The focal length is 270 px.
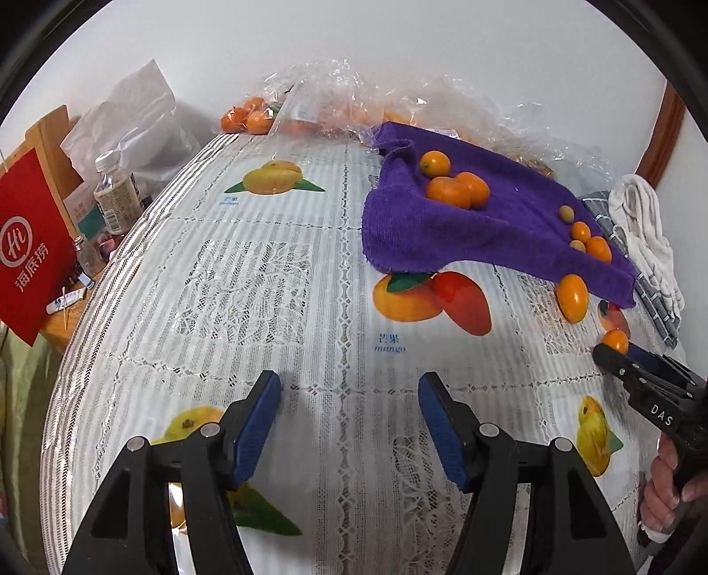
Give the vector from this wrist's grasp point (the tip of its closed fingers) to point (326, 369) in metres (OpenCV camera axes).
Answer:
(-0.011, -0.005, -0.001)

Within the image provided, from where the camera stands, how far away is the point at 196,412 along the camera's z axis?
10.4cm

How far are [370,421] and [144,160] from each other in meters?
0.450

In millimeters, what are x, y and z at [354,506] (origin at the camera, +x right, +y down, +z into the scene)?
(2, 83, 91)

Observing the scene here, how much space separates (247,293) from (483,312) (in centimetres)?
15.0

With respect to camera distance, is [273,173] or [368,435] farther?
[273,173]

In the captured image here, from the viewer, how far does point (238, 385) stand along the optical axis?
11.7cm

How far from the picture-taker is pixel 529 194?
31.5cm

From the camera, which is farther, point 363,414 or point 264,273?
point 264,273

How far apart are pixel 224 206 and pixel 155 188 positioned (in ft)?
0.844

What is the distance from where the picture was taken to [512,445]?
0.210 ft

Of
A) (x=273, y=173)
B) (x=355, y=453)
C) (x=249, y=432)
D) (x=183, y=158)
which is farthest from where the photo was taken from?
(x=183, y=158)

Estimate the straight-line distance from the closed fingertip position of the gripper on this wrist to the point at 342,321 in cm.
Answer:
3.2

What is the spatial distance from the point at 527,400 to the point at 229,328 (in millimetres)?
177

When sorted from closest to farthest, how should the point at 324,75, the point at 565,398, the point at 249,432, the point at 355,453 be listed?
the point at 249,432 → the point at 355,453 → the point at 565,398 → the point at 324,75

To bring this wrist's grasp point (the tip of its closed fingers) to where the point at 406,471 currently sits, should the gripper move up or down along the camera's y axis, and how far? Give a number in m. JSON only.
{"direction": "down", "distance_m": 0.038}

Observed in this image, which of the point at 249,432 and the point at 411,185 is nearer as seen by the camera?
the point at 249,432

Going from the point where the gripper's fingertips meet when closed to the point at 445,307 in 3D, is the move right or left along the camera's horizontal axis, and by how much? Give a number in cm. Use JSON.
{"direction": "right", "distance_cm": 6.0}

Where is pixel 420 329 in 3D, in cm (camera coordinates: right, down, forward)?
(4.0, 1.3, 15.2)

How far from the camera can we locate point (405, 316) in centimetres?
15.6

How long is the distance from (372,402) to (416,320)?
0.057 m

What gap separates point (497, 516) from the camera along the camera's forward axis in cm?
4.1

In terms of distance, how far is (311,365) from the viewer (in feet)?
0.424

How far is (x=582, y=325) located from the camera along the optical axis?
0.181 m

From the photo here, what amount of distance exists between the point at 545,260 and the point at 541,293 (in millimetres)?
29

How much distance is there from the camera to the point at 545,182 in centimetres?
31.2

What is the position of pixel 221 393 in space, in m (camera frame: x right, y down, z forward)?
(-0.060, 0.040, 0.113)
